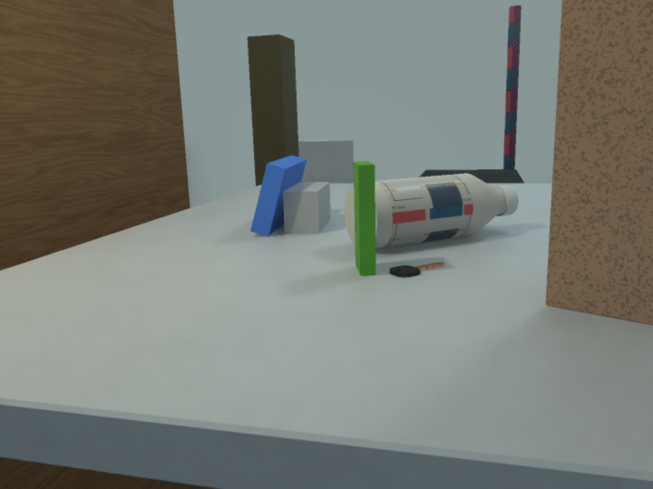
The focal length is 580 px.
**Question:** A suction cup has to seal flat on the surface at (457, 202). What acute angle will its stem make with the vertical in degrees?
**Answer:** 73°.

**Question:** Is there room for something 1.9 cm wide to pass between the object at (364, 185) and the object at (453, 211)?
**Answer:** Yep.

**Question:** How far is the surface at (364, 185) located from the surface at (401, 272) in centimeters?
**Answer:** 7.0 cm.

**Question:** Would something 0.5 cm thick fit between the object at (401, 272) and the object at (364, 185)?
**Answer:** Yep.

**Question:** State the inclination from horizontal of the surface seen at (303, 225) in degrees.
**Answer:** 90°.

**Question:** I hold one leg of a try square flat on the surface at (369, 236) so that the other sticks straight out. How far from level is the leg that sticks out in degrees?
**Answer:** 0°.

